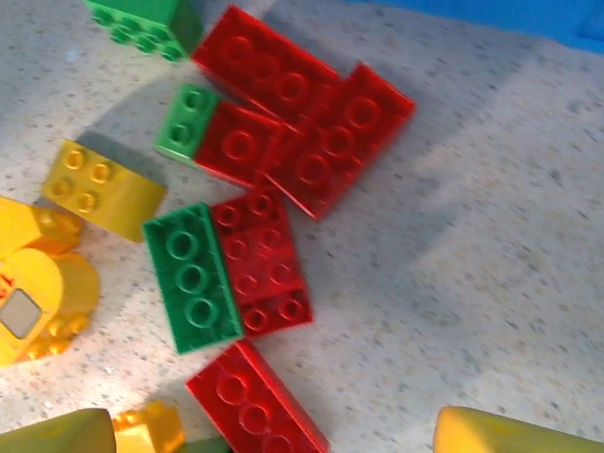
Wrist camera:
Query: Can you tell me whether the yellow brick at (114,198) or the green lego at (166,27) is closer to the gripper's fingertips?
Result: the yellow brick
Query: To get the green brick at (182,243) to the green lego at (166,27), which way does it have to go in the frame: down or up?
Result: up
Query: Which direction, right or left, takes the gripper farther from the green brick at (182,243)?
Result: right
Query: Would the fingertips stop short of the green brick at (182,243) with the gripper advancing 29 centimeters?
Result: no
